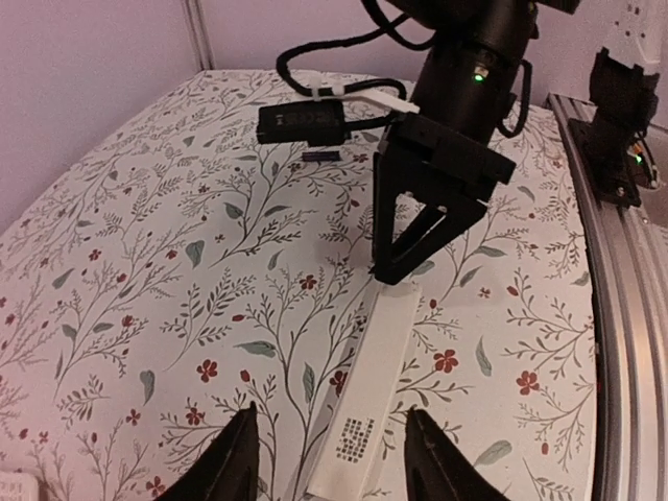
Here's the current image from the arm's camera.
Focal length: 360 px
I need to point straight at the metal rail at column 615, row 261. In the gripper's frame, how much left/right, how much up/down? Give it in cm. 27.8 cm right, 4.4 cm down
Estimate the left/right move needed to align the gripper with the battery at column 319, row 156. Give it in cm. 1.4 cm left
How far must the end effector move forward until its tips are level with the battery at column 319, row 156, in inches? 13.4 in
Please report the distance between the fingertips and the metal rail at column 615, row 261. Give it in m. 0.333 m
